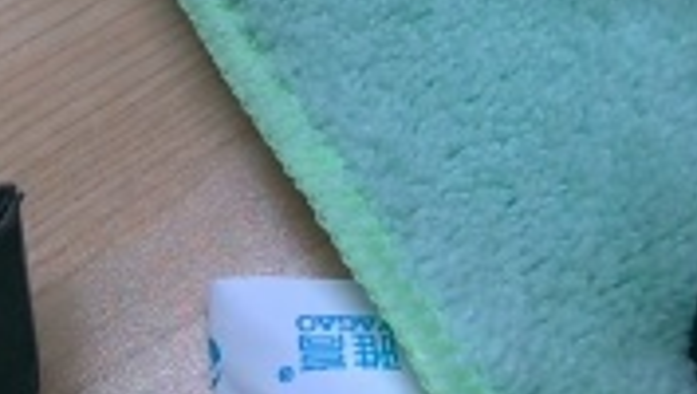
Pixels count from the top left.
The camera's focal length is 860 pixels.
The surface at (68,392) has a depth from the camera of 98 mm.
The surface at (88,21) appears at a camera distance of 125 mm.
Measured from the camera, the surface at (569,72) is 112 mm away.
The real-world distance between the surface at (569,72) and the surface at (88,21) is approximately 68 mm.
Out of the surface at (242,388) and the surface at (120,104), the one further from the camera is the surface at (120,104).
The surface at (490,273) has a depth from the camera of 97 mm.
The distance from the camera to the surface at (364,76) is 109 mm.
The distance separating the surface at (490,273) and the surface at (68,392) is roughly 51 mm.
